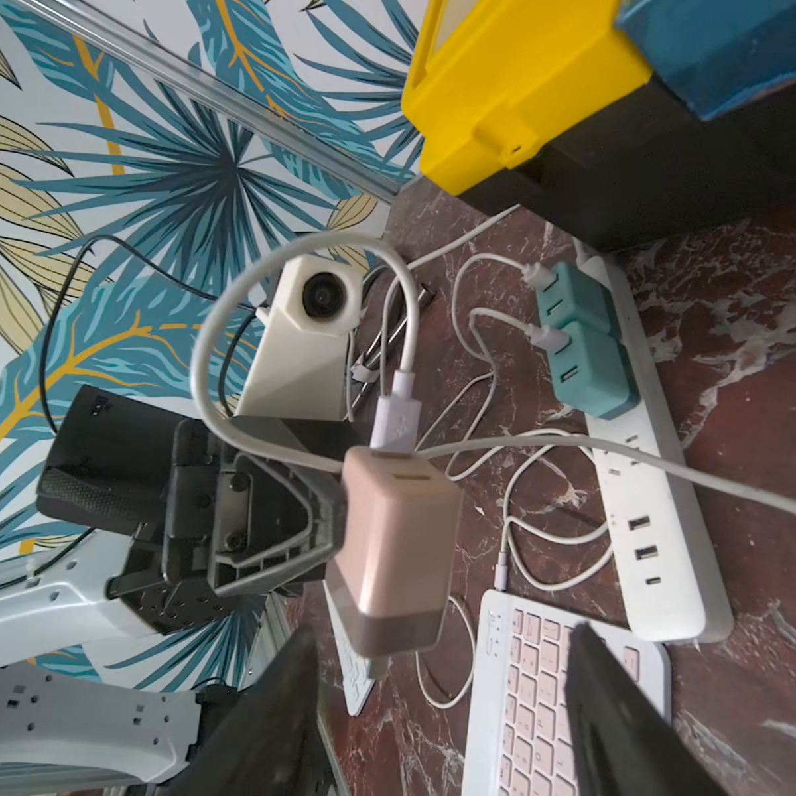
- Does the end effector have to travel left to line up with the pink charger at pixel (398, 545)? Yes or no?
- yes
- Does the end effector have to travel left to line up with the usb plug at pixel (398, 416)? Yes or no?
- yes
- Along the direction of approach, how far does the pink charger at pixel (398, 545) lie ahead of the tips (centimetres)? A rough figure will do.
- 3 cm
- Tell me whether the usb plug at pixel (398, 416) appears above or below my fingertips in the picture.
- above
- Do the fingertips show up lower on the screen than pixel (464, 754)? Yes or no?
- no
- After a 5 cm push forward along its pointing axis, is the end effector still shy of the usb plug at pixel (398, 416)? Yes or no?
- yes
